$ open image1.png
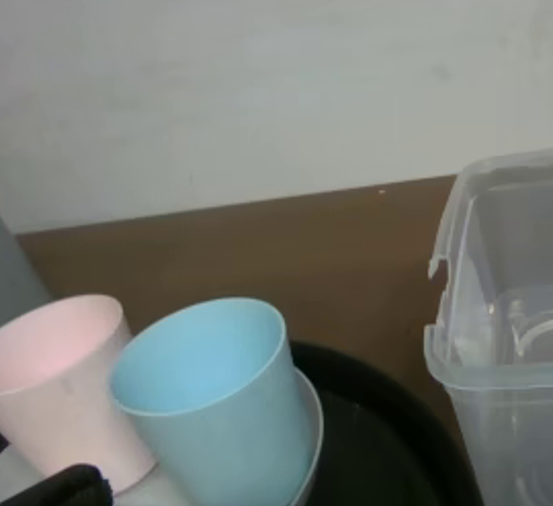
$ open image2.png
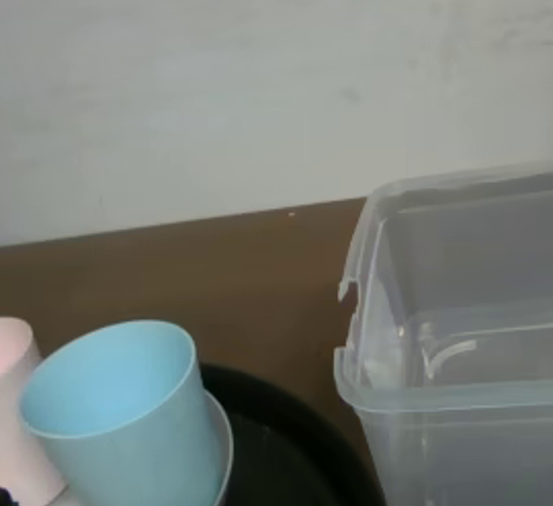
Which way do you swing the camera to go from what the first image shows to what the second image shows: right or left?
right

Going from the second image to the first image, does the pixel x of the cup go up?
yes

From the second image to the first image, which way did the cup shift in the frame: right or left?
right

